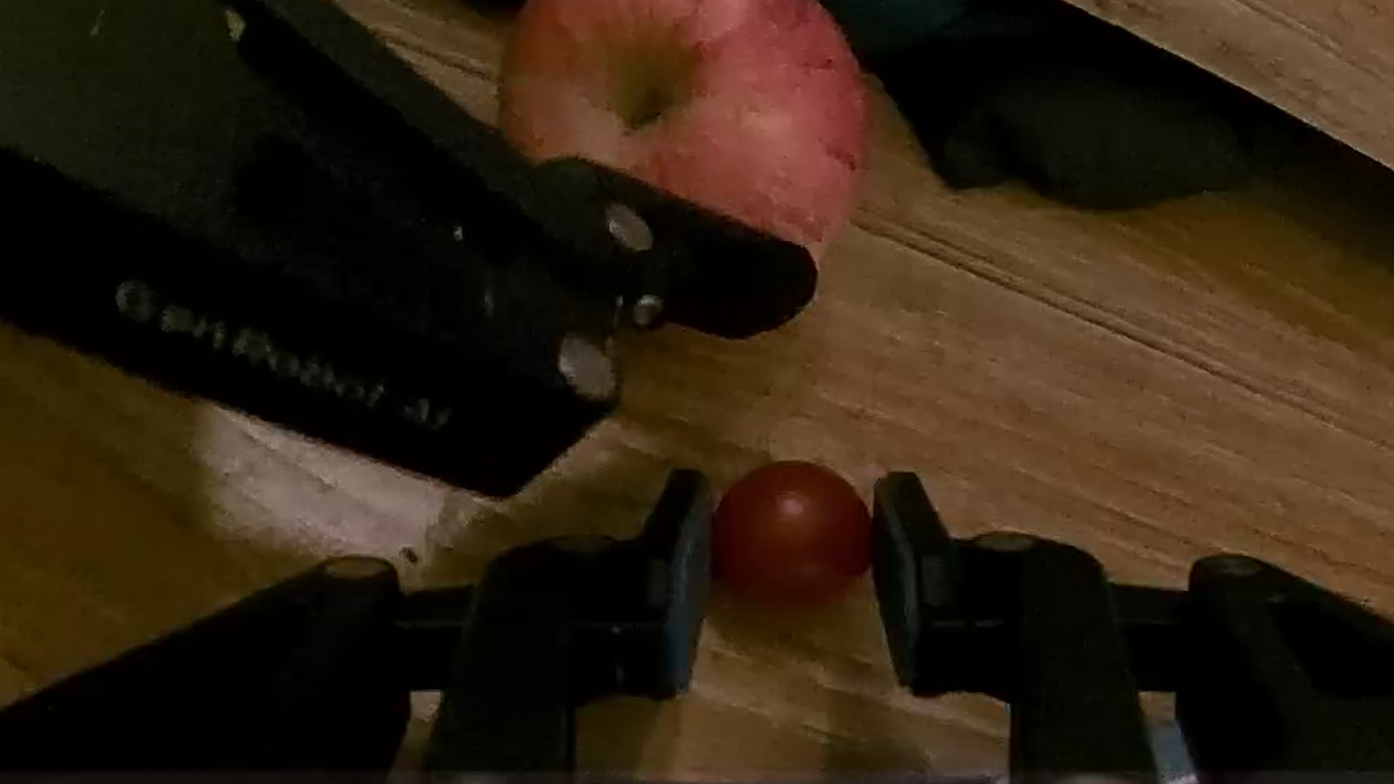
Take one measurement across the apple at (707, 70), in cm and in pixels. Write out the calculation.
True size ~ 6.0 cm
Edges: (521, 7), (866, 125)
Size in pixels = sqrt((866 - 521)**2 + (125 - 7)**2) = 365 px
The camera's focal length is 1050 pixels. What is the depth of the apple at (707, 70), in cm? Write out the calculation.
Distance from the camera = focal length * true size / size in pixels = 1050 * 6.0 / 365 = 17.3 cm
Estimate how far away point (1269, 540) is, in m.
0.21
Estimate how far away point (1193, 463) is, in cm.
21.4
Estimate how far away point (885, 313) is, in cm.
21.3
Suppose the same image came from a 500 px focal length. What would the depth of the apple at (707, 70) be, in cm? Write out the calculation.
Distance from the camera = focal length * true size / size in pixels = 500 * 6.0 / 365 = 8.2 cm
